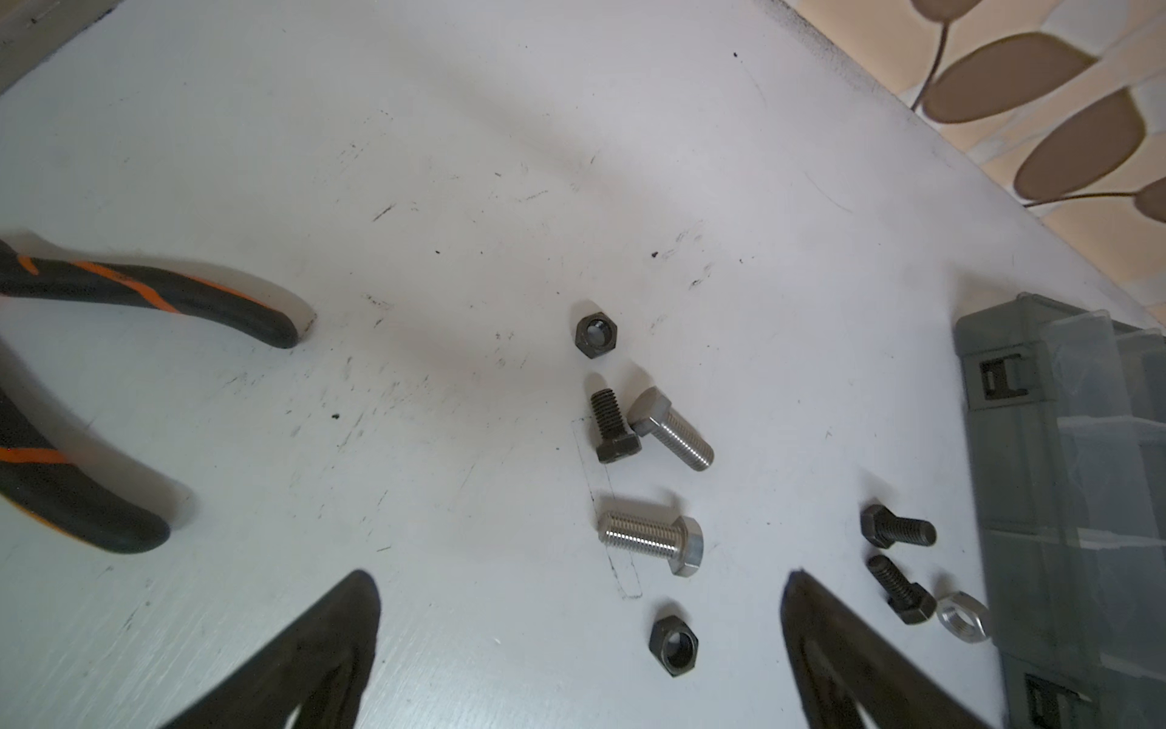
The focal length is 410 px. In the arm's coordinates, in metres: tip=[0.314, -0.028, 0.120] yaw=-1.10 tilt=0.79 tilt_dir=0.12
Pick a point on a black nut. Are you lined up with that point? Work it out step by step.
Black nut: at (674, 641)
Going straight down, the gripper lands at: (502, 539)
Offset right in the image ≈ 0.087 m
Offset up in the image ≈ -0.048 m
Image right, in the arm's axes = (cos(yaw), sin(yaw)) = (cos(-1.10), sin(-1.10)) = (0.454, -0.891)
Image up, in the arm's axes = (-sin(yaw), cos(yaw)) = (0.891, 0.454)
Move = offset right · image right + offset up · image up = 0.087 · (0.454, -0.891) + (-0.048) · (0.891, 0.454) = (-0.003, -0.099) m
Target = tip + move = (0.314, -0.028) + (-0.003, -0.099) = (0.311, -0.127) m
Distance to move = √((-0.003)² + (-0.099)²) = 0.099 m
Lined up (within 0.02 m)? 0.099 ≥ 0.02, so no
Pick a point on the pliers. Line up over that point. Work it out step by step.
Pliers: at (160, 290)
Going straight down, the gripper lands at: (502, 539)
Offset right in the image ≈ -0.139 m
Offset up in the image ≈ 0.092 m
Image right, in the arm's axes = (cos(yaw), sin(yaw)) = (cos(-1.10), sin(-1.10)) = (0.454, -0.891)
Image up, in the arm's axes = (-sin(yaw), cos(yaw)) = (0.891, 0.454)
Move = offset right · image right + offset up · image up = -0.139 · (0.454, -0.891) + 0.092 · (0.891, 0.454) = (0.019, 0.166) m
Target = tip + move = (0.314, -0.028) + (0.019, 0.166) = (0.333, 0.138) m
Distance to move = √(0.019² + 0.166²) = 0.167 m
Already lined up (within 0.02 m)? 0.167 ≥ 0.02, so no
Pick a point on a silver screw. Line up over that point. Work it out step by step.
Silver screw: at (674, 540)
Going straight down, the gripper lands at: (502, 539)
Offset right in the image ≈ 0.083 m
Offset up in the image ≈ -0.002 m
Image right, in the arm's axes = (cos(yaw), sin(yaw)) = (cos(-1.10), sin(-1.10)) = (0.454, -0.891)
Image up, in the arm's axes = (-sin(yaw), cos(yaw)) = (0.891, 0.454)
Move = offset right · image right + offset up · image up = 0.083 · (0.454, -0.891) + (-0.002) · (0.891, 0.454) = (0.036, -0.075) m
Target = tip + move = (0.314, -0.028) + (0.036, -0.075) = (0.350, -0.103) m
Distance to move = √(0.036² + (-0.075)²) = 0.083 m
Already lined up (within 0.02 m)? 0.083 ≥ 0.02, so no
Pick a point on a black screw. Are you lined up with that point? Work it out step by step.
Black screw: at (621, 444)
Going straight down, the gripper lands at: (502, 539)
Offset right in the image ≈ 0.052 m
Offset up in the image ≈ 0.041 m
Image right, in the arm's axes = (cos(yaw), sin(yaw)) = (cos(-1.10), sin(-1.10)) = (0.454, -0.891)
Image up, in the arm's axes = (-sin(yaw), cos(yaw)) = (0.891, 0.454)
Move = offset right · image right + offset up · image up = 0.052 · (0.454, -0.891) + 0.041 · (0.891, 0.454) = (0.060, -0.028) m
Target = tip + move = (0.314, -0.028) + (0.060, -0.028) = (0.374, -0.056) m
Distance to move = √(0.060² + (-0.028)²) = 0.066 m
Lined up (within 0.02 m)? 0.066 ≥ 0.02, so no
